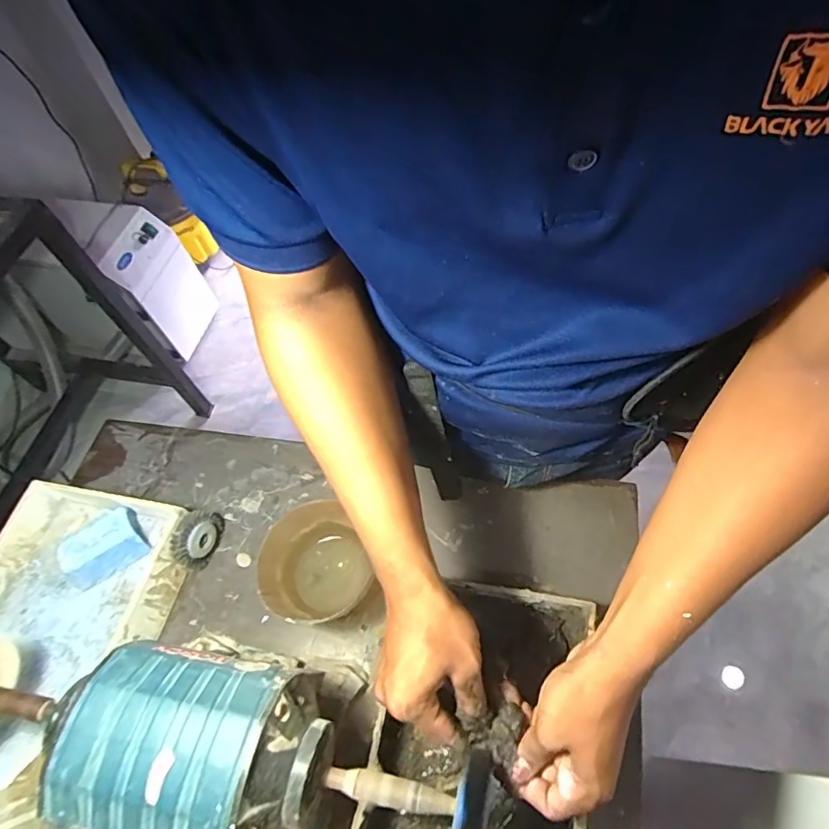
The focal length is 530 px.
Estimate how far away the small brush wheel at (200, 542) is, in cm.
60.9
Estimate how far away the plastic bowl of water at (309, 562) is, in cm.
57.1
